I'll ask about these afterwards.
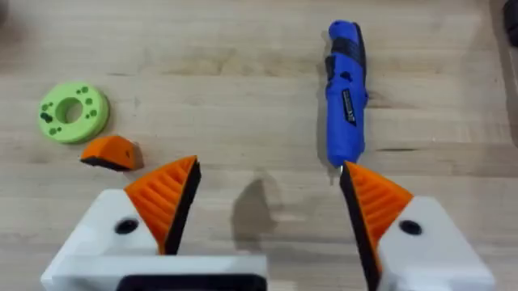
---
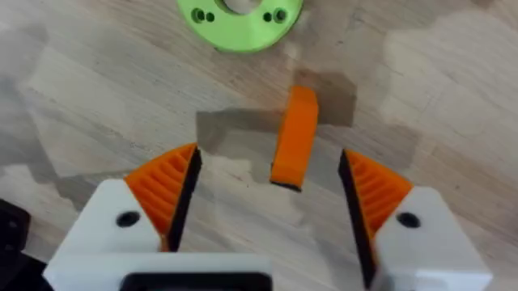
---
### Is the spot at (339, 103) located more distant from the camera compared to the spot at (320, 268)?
No

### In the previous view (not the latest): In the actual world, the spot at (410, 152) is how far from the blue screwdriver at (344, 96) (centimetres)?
12.1

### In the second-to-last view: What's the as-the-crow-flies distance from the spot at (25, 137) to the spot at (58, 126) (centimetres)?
6.2

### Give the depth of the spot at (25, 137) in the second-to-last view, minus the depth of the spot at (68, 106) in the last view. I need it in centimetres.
14.3

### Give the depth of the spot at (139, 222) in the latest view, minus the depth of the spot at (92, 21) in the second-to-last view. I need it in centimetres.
-32.1

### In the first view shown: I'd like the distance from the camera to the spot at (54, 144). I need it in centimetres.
40.9

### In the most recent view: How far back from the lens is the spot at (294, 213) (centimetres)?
28.7

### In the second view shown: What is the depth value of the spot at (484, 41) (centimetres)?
21.5

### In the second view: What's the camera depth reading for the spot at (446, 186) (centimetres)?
26.0

